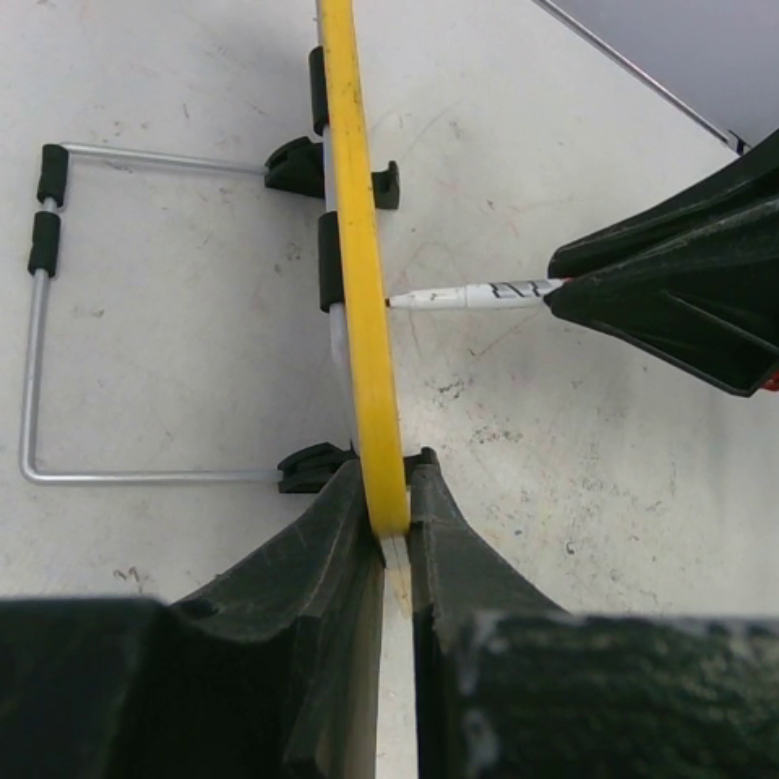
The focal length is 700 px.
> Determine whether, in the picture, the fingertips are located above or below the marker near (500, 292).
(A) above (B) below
B
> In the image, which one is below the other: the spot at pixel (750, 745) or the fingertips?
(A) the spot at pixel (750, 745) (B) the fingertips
A
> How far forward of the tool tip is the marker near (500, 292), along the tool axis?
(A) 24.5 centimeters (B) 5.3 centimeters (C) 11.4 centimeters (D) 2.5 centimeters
C
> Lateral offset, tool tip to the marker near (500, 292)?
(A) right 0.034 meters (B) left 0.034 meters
A
